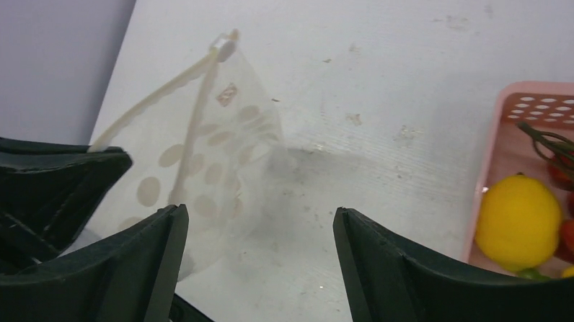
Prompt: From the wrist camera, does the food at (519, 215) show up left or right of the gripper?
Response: right

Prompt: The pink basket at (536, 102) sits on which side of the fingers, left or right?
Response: right

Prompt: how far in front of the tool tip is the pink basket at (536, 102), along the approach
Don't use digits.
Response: fifteen centimetres

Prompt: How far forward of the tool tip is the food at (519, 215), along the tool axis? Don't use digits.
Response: six centimetres

